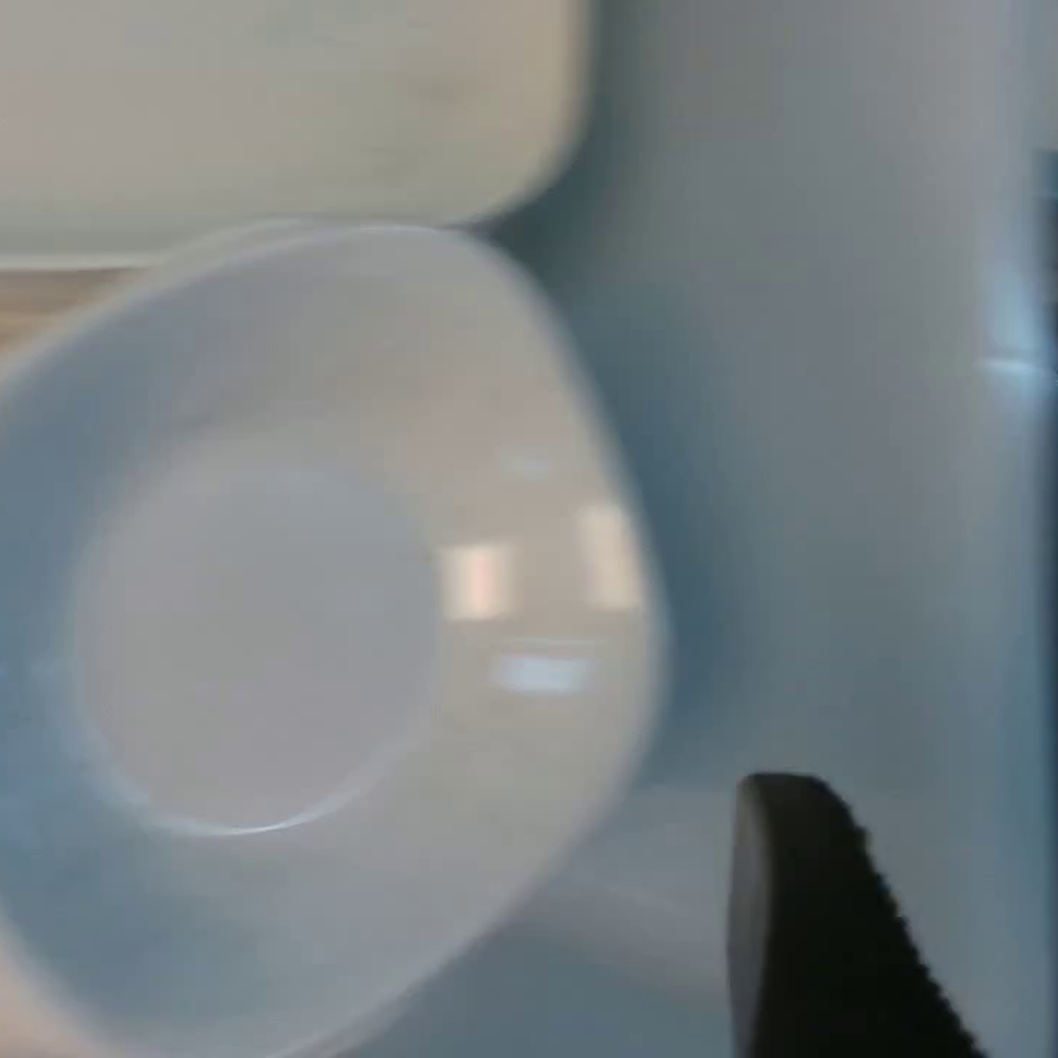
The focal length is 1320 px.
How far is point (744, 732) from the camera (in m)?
0.318
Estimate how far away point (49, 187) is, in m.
0.241
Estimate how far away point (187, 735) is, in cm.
23.2
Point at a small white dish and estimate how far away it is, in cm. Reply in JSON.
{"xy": [238, 659], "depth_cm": 23.8}
